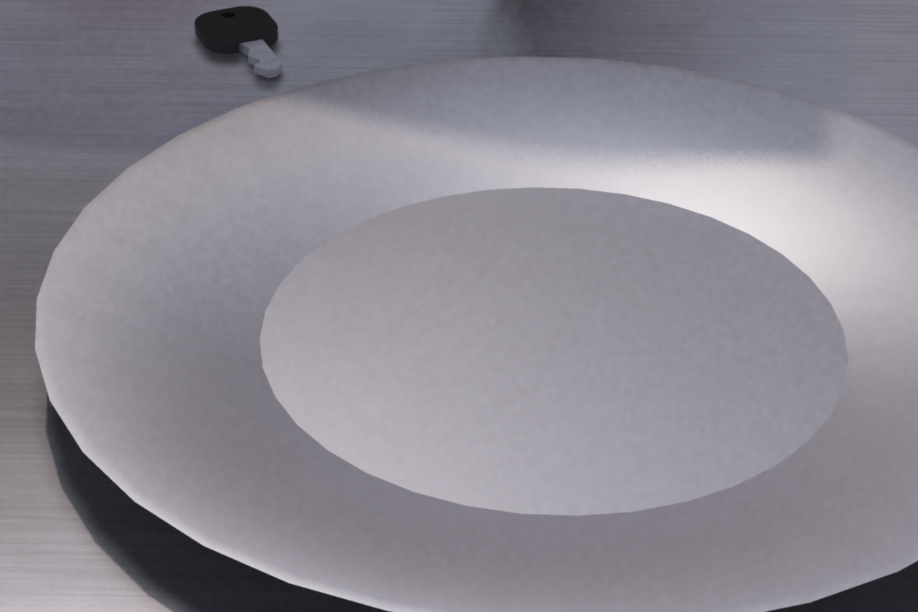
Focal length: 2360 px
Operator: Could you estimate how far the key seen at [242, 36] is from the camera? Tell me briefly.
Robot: Approximately 704 millimeters.
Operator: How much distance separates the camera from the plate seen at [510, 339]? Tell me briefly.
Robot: Looks like 569 millimeters.
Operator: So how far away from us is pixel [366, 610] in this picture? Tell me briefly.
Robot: About 491 millimeters.
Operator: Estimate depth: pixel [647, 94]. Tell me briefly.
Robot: Depth: 653 millimeters.
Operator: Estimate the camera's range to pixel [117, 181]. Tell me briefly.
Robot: 605 millimeters, roughly.
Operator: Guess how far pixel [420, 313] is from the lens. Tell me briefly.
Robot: 578 millimeters or so.
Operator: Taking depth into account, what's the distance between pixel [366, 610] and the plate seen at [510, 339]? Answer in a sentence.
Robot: It comes to 101 millimeters.
